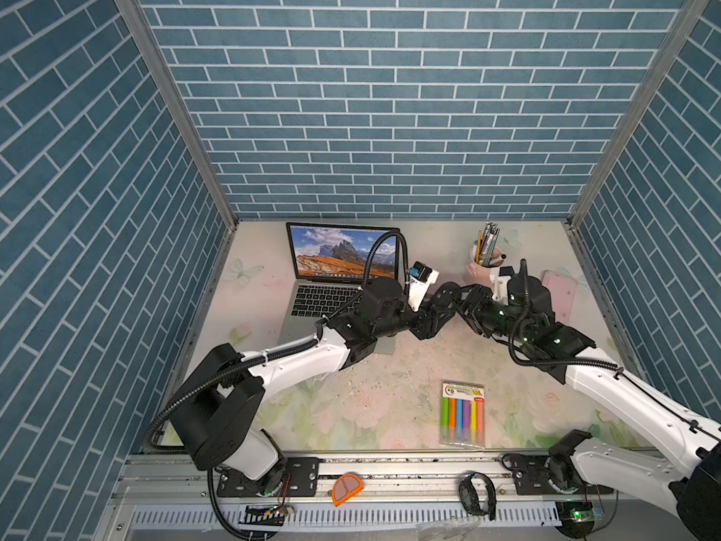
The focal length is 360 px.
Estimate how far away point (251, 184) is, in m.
1.160
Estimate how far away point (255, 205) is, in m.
1.230
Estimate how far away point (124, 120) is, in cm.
78.1
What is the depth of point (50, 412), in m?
0.597
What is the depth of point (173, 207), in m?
0.948
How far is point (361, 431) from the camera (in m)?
0.815
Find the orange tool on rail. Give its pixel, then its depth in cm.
(349, 485), 71.3 cm
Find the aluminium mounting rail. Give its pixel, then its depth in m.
(413, 490), 0.745 m
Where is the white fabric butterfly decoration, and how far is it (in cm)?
(236, 265), 111.6 cm
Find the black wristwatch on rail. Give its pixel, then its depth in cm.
(466, 490), 70.4 cm
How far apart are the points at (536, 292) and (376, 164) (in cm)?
66.4
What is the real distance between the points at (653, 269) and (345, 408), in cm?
83.7
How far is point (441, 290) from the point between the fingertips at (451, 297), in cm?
2.6
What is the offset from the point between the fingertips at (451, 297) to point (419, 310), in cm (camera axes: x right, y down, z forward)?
-7.8, 1.6, -8.1
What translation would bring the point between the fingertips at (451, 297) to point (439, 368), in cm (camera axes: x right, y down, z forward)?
-1.2, 19.3, 11.4
